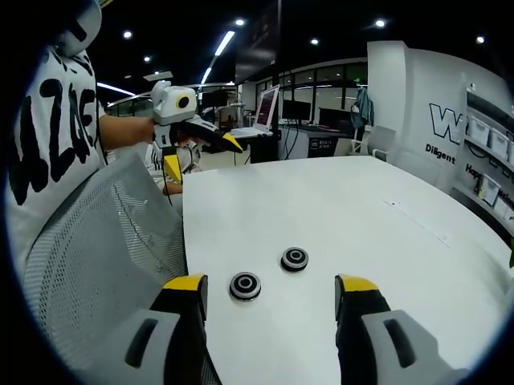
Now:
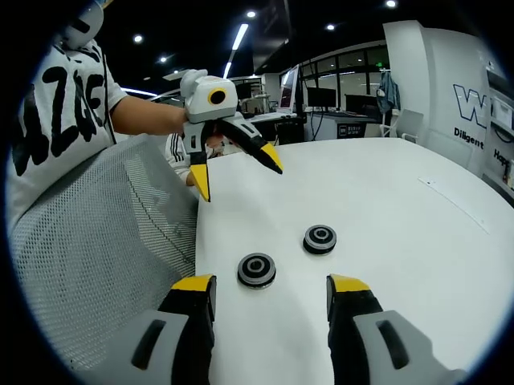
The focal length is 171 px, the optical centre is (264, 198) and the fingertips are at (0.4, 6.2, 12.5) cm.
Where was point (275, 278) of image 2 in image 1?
[261, 293]
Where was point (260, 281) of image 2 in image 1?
[249, 295]
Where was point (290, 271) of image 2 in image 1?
[272, 286]
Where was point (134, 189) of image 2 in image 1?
[127, 211]
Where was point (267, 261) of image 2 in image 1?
[254, 279]
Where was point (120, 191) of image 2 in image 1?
[113, 212]
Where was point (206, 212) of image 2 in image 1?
[190, 230]
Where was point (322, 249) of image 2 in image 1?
[297, 268]
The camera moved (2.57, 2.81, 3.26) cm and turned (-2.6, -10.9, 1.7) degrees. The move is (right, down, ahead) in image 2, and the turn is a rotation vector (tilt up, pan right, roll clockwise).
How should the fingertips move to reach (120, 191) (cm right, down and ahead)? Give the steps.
Same point in image 1: (113, 212)
Lens distortion: significant, but it mostly cancels in the depth
Without the rotation = (113, 212) rotated by (2.6, 10.9, -1.7) degrees = (164, 206)
Disparity in x = 164 - 120 = 44 px
Pixels from centre = 164 - 264 = -100 px
Depth = (focal length * move right - pixels from centre * move ahead) / disparity = (171 * 2.57 - (-100) * 3.26) / 44 = (439.47 - (-326)) / 44 = 765.47 / 44 = 17.4 cm
Right of the camera: about -20.0 cm
Down from the camera: about -1.0 cm
From the fingertips = (right, down, depth) - fingertips = (-20.0, -1.0, 17.4) - (0.4, 6.2, 12.5) = (-20.4, -7.2, 4.9) cm
Between the fingers? no
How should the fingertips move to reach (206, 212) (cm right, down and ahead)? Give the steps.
Same point in image 1: (190, 230)
Lens distortion: too large to triangulate
Estimated depth: about 31.2 cm
Right of the camera: about -11.0 cm
Down from the camera: about 2.8 cm
From the fingertips = (right, down, depth) - fingertips = (-11.0, 2.8, 31.2) - (0.4, 6.2, 12.5) = (-11.4, -3.4, 18.7) cm
Between the fingers? no
